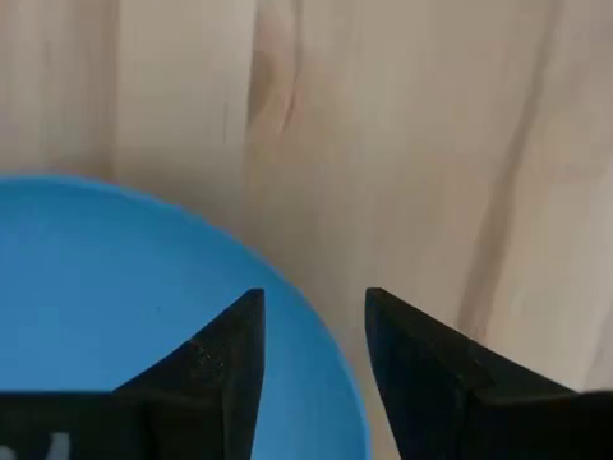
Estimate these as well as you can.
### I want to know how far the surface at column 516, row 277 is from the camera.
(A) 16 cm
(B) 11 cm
(A) 16 cm

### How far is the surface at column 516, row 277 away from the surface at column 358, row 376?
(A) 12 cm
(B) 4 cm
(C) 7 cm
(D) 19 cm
(C) 7 cm

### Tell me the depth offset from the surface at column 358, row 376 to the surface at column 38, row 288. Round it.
-2 cm

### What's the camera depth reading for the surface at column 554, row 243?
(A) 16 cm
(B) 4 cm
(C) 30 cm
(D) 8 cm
(A) 16 cm

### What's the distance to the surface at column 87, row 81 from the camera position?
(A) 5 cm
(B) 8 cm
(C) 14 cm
(C) 14 cm

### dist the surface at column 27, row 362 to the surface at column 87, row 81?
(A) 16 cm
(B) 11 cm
(B) 11 cm

